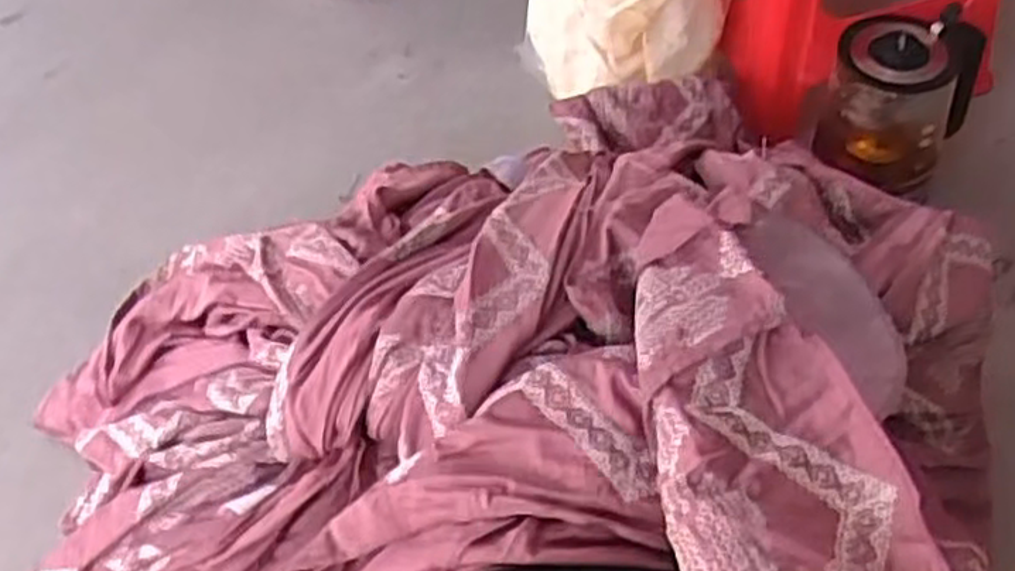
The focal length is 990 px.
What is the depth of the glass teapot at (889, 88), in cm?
104.7
